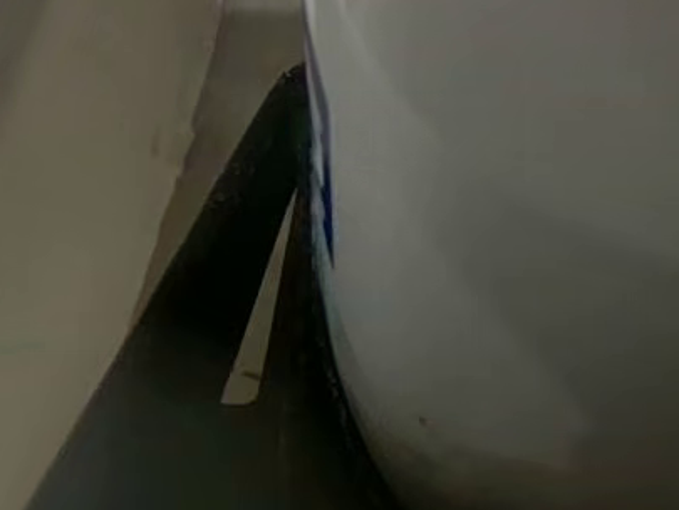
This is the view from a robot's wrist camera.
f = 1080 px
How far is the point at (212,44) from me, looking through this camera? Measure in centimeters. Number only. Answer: 58.5
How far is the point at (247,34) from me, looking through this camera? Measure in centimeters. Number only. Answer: 58.7
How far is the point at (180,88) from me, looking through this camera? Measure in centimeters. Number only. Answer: 55.7
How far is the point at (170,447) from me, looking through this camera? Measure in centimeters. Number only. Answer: 7.8
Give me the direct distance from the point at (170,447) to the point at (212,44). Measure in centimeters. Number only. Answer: 52.6
